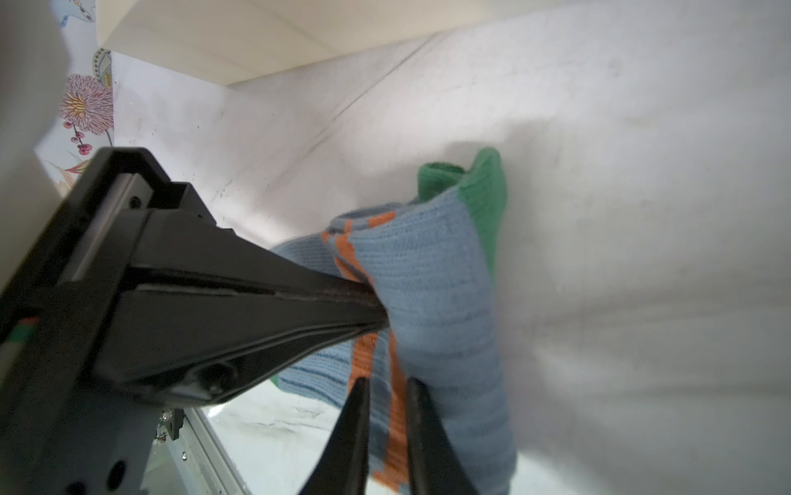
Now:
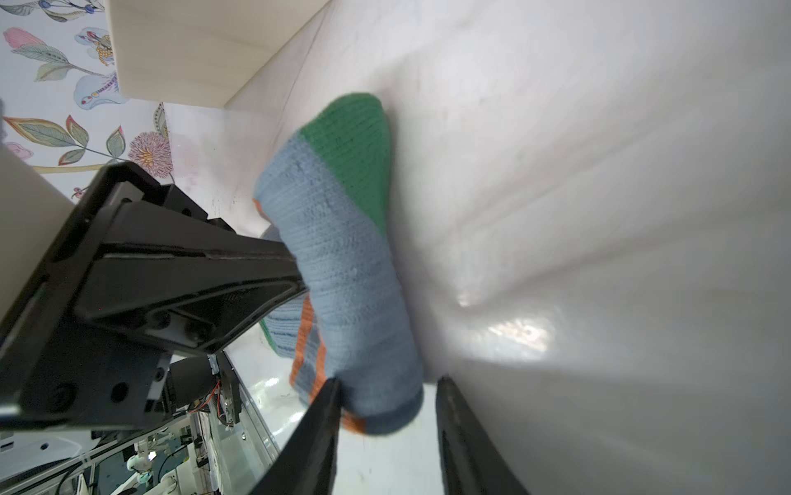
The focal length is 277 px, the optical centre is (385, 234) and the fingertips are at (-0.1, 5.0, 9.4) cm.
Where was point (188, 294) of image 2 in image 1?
[252, 345]
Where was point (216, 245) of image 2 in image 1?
[282, 279]
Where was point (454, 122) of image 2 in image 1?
[600, 212]
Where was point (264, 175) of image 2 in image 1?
[392, 226]
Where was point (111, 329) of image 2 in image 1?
[132, 391]
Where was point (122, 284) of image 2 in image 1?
[166, 330]
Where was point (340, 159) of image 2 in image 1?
[486, 225]
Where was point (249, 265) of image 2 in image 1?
[324, 309]
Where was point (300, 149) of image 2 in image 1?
[457, 211]
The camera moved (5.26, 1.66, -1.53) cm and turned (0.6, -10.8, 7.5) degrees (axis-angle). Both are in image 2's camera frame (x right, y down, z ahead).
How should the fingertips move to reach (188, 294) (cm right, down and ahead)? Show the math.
Same point in image 1: (252, 345)
Lens distortion: small
With the camera's turn undone = (252, 345) rotated by (-0.6, 10.8, -7.5) degrees = (325, 353)
Parallax in x = 325 - 188 = 137 px
Pixels from centre = 325 - 385 = -60 px
Depth = (focal length · move right - pixels from centre · move ahead) / parallax = (277 · 5.26 - (-60) · (-1.53)) / 137 = (1457.02 - 91.8) / 137 = 1365.22 / 137 = 10.0 cm
Right of the camera ≈ -7.1 cm
Down from the camera ≈ 2.0 cm
From the fingertips = (right, down, depth) - fingertips = (-7.1, 2.0, 10.0) - (-0.1, 5.0, 9.4) = (-7.0, -3.0, 0.6) cm
Between the fingers? no
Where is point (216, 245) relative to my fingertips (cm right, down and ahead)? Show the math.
Same point in image 1: (282, 279)
Lens distortion: small
With the camera's turn undone = (282, 279) rotated by (-0.6, 10.8, -7.5) degrees = (344, 289)
Parallax in x = 344 - 216 = 128 px
Pixels from centre = 344 - 385 = -41 px
Depth = (focal length · move right - pixels from centre · move ahead) / parallax = (277 · 5.26 - (-41) · (-1.53)) / 128 = (1457.02 - 62.73) / 128 = 1394.29 / 128 = 10.9 cm
Right of the camera = (x - centre x) · depth / focal length = (216 - 385) · 10.9 / 277 = -6.7 cm
Down from the camera = (y - centre y) · depth / focal length = (245 - 234) · 10.9 / 277 = 0.4 cm
From the fingertips = (right, down, depth) - fingertips = (-6.7, 0.4, 10.9) - (-0.1, 5.0, 9.4) = (-6.6, -4.6, 1.5) cm
Between the fingers? no
